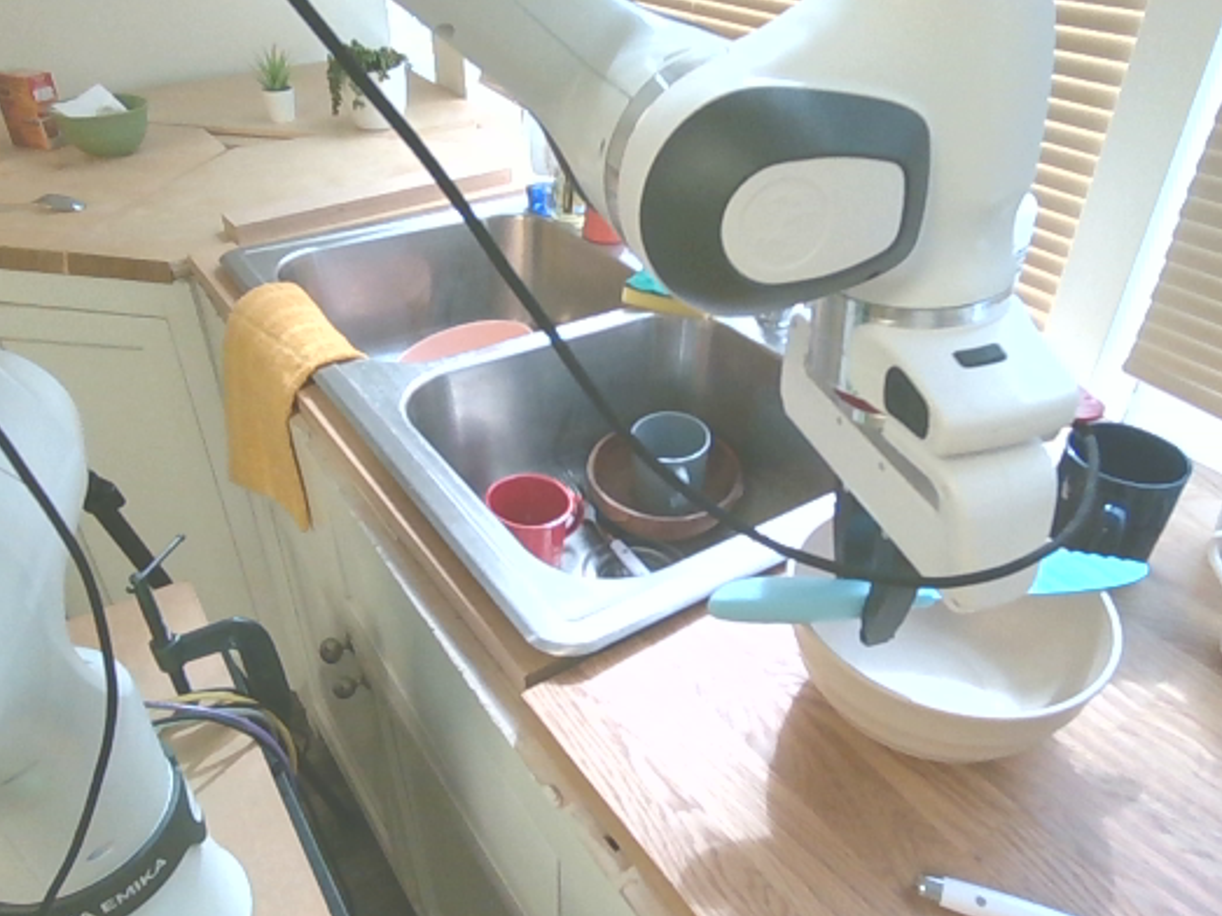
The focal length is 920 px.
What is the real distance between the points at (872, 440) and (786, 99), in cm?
18.9
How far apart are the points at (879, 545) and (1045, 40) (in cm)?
24.2
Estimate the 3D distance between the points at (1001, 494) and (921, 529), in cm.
5.1
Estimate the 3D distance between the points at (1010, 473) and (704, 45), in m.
0.209
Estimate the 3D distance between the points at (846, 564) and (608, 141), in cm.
28.0
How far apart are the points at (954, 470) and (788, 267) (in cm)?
11.1
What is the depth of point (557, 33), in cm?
38.8
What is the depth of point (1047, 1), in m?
0.325
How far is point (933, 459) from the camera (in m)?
0.378
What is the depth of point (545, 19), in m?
0.383
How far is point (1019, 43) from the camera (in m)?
0.325
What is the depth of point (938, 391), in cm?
36.6
